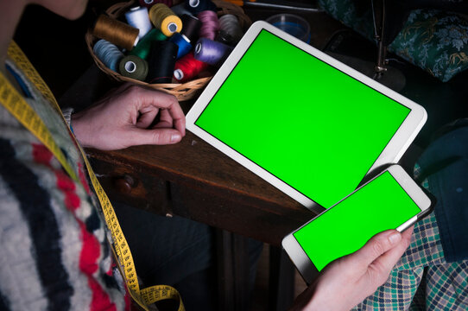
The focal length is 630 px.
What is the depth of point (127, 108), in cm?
71.0
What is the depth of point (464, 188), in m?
0.656
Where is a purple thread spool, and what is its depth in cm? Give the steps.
Position in the image: (211, 51)
Edge pixels: (195, 49), (230, 53)
Size in the image = sqrt((230 - 195)^2 + (53 - 49)^2) = 35 px
Actual size: about 4.2 cm
Distance = focal length * actual size / size in the image = 630 * 4.2 / 35 = 75.6 cm
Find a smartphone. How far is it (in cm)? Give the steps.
Position in the image: (357, 220)
Edge pixels: (291, 258), (417, 186)
Size in the image = sqrt((417 - 291)^2 + (258 - 186)^2) = 145 px
Actual size: about 15.2 cm
Distance = focal length * actual size / size in the image = 630 * 15.2 / 145 = 66.0 cm
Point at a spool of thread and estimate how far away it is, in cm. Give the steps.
Position in the image: (116, 32)
Edge pixels: (96, 23), (137, 41)
Size in the image = sqrt((137 - 96)^2 + (41 - 23)^2) = 45 px
Actual size: about 5.6 cm
Distance = focal length * actual size / size in the image = 630 * 5.6 / 45 = 78.4 cm
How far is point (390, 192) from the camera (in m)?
0.654
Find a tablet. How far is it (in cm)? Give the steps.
Position in the image: (302, 117)
Edge pixels: (205, 88), (406, 149)
Size in the image = sqrt((406 - 205)^2 + (149 - 88)^2) = 210 px
Actual size: about 23.4 cm
Distance = focal length * actual size / size in the image = 630 * 23.4 / 210 = 70.2 cm
